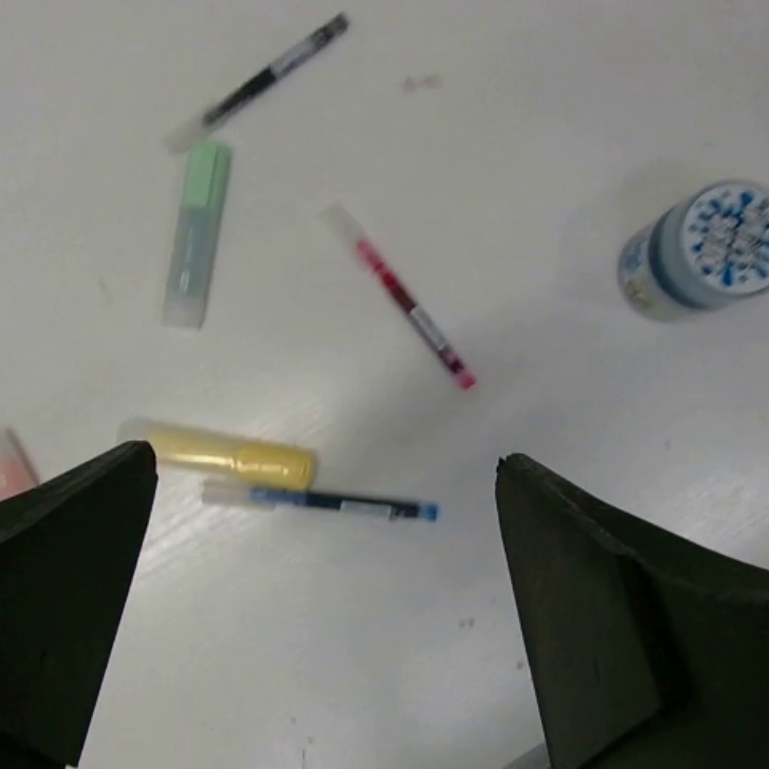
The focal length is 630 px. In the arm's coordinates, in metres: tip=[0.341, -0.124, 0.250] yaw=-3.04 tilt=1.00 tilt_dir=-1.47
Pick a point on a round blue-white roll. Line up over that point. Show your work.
Round blue-white roll: pixel (708, 245)
Where the gripper would land: (336, 464)
Gap right in the image ≈ 0.193 m
Gap up in the image ≈ 0.114 m
Image right, in the arm's axes = (cos(yaw), sin(yaw)) = (cos(-3.04), sin(-3.04)) = (-0.995, -0.101)
Image up, in the arm's axes = (-sin(yaw), cos(yaw)) = (0.101, -0.995)
Move = gap right × image right + gap up × image up = 0.193 × (-0.995, -0.101) + 0.114 × (0.101, -0.995) = (-0.181, -0.133) m
Goal = tip + move = (0.341, -0.124) + (-0.181, -0.133) = (0.160, -0.257) m
Length of the move = √((-0.181)² + (-0.133)²) = 0.225 m
Already lined up (within 0.02 m)? 0.225 ≥ 0.02, so no
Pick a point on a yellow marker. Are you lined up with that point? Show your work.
Yellow marker: pixel (220, 452)
Where the gripper would land: (336, 464)
Gap right in the image ≈ -0.069 m
Gap up in the image ≈ 0.006 m
Image right, in the arm's axes = (cos(yaw), sin(yaw)) = (cos(-3.04), sin(-3.04)) = (-0.995, -0.101)
Image up, in the arm's axes = (-sin(yaw), cos(yaw)) = (0.101, -0.995)
Move = gap right × image right + gap up × image up = -0.069 × (-0.995, -0.101) + 0.006 × (0.101, -0.995) = (0.069, 0.001) m
Goal = tip + move = (0.341, -0.124) + (0.069, 0.001) = (0.410, -0.123) m
Length of the move = √(0.069² + 0.001²) = 0.069 m
Lined up (within 0.02 m)? 0.069 ≥ 0.02, so no
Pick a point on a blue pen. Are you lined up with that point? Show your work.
Blue pen: pixel (324, 503)
Where the gripper would land: (336, 464)
Gap right in the image ≈ -0.006 m
Gap up in the image ≈ -0.023 m
Image right, in the arm's axes = (cos(yaw), sin(yaw)) = (cos(-3.04), sin(-3.04)) = (-0.995, -0.101)
Image up, in the arm's axes = (-sin(yaw), cos(yaw)) = (0.101, -0.995)
Move = gap right × image right + gap up × image up = -0.006 × (-0.995, -0.101) + (-0.023) × (0.101, -0.995) = (0.004, 0.023) m
Goal = tip + move = (0.341, -0.124) + (0.004, 0.023) = (0.345, -0.101) m
Length of the move = √(0.004² + 0.023²) = 0.023 m
Lined up (within 0.02 m)? 0.023 ≥ 0.02, so no
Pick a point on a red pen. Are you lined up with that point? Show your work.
Red pen: pixel (401, 295)
Where the gripper would land: (336, 464)
Gap right in the image ≈ 0.039 m
Gap up in the image ≈ 0.104 m
Image right, in the arm's axes = (cos(yaw), sin(yaw)) = (cos(-3.04), sin(-3.04)) = (-0.995, -0.101)
Image up, in the arm's axes = (-sin(yaw), cos(yaw)) = (0.101, -0.995)
Move = gap right × image right + gap up × image up = 0.039 × (-0.995, -0.101) + 0.104 × (0.101, -0.995) = (-0.028, -0.107) m
Goal = tip + move = (0.341, -0.124) + (-0.028, -0.107) = (0.313, -0.231) m
Length of the move = √((-0.028)² + (-0.107)²) = 0.111 m
Lined up (within 0.02 m)? 0.111 ≥ 0.02, so no
